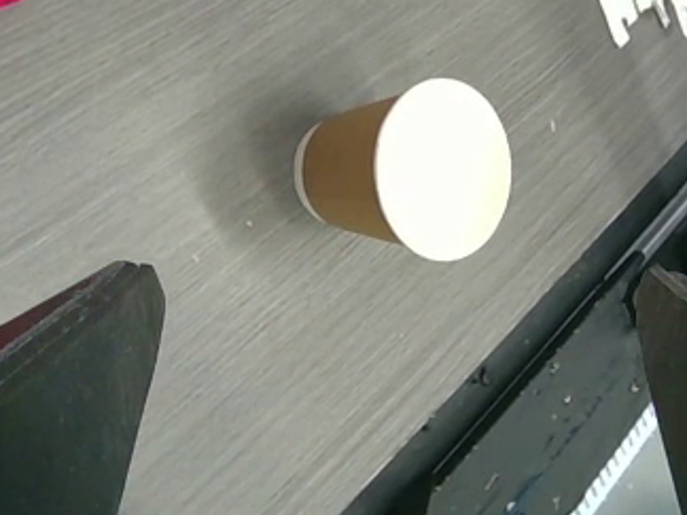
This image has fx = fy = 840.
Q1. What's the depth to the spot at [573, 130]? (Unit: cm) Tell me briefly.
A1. Around 59.5 cm.

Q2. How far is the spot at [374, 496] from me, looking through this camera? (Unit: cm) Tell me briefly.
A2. I'd estimate 52.2 cm.

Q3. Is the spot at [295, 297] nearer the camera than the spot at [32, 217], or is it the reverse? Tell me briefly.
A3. That's the spot at [32, 217].

